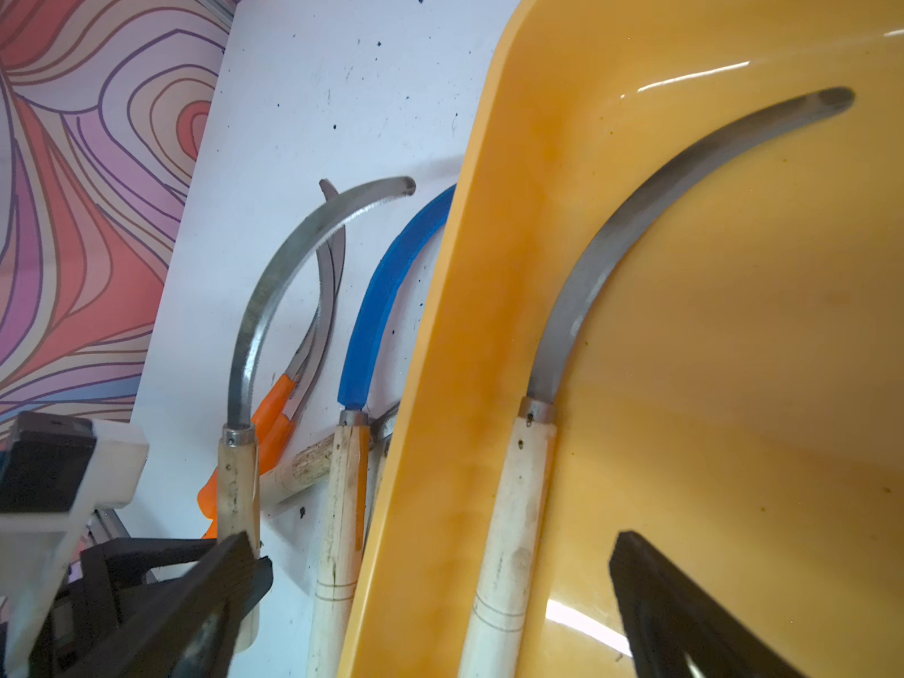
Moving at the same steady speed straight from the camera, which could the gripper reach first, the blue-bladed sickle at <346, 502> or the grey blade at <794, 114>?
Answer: the grey blade
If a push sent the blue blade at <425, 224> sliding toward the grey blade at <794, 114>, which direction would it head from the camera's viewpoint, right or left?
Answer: right
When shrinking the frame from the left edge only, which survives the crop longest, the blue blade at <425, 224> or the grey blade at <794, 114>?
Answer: the grey blade
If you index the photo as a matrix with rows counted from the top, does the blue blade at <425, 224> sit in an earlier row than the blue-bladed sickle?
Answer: yes
